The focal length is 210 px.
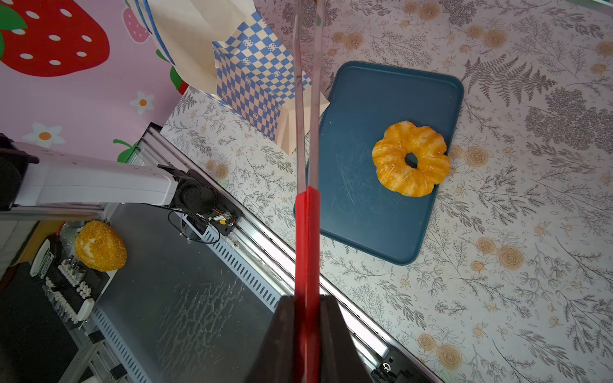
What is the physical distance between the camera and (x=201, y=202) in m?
0.50

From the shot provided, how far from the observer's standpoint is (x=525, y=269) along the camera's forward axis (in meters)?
0.38

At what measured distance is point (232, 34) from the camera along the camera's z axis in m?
0.28

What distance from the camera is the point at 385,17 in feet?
1.72

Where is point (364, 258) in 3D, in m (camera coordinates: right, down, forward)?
(0.133, 0.137, 0.459)

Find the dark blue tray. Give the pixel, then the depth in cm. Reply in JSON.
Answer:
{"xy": [364, 231], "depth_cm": 46.2}

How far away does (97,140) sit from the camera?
0.58 metres

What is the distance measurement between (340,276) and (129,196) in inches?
16.42

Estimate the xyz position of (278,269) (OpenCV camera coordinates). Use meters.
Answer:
(-0.056, 0.174, 0.503)

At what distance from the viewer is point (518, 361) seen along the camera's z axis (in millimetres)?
368

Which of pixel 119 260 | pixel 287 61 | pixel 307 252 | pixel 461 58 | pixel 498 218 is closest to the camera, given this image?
pixel 307 252

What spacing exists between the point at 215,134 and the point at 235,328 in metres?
0.47

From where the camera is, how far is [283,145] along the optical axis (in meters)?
0.49

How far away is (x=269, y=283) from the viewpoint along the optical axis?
50.2 cm

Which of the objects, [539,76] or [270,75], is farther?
[539,76]

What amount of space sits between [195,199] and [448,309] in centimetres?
55.3

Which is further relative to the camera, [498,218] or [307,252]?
[498,218]

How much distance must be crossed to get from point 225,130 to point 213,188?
155 millimetres
